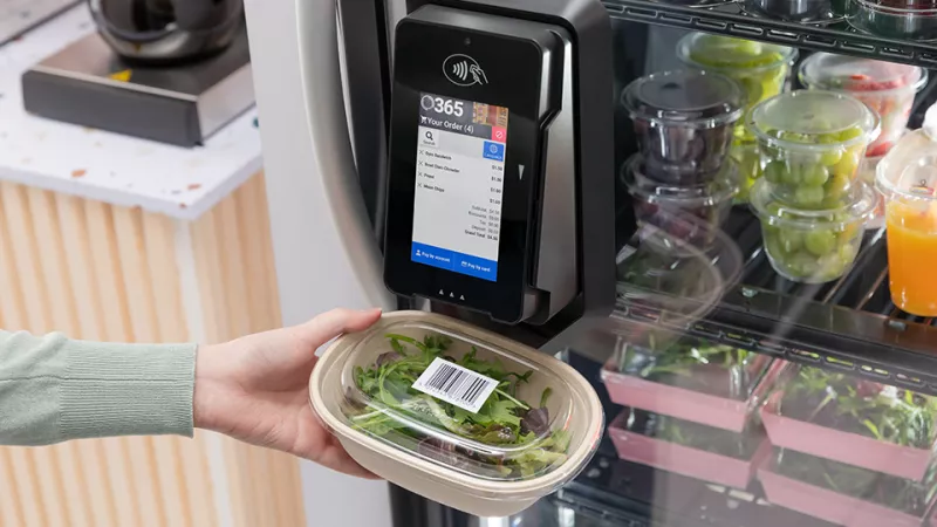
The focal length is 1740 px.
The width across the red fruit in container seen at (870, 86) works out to nine centimetres.
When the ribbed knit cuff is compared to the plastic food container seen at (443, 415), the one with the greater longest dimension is the plastic food container.
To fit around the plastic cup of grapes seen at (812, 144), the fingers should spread nine centimetres.
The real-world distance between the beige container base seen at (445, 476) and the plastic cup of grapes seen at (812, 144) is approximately thirty-eight centimetres.
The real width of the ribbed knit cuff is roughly seven centimetres.
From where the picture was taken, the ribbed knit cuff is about one hundred thirty-two centimetres away.
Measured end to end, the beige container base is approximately twenty centimetres.
